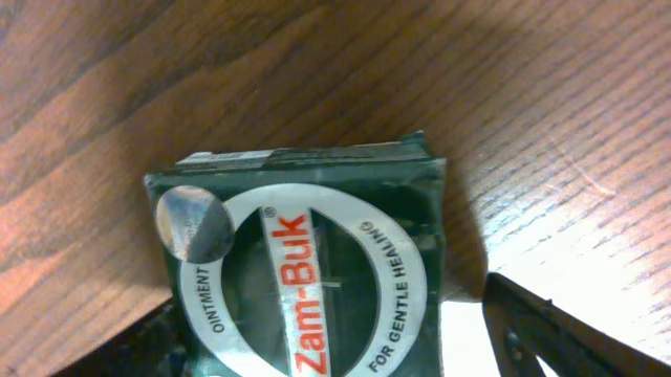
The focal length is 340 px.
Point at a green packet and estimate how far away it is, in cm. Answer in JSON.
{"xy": [312, 304], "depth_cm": 7.6}
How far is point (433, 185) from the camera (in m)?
0.067
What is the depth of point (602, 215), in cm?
9.1
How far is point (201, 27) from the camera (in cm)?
8.6
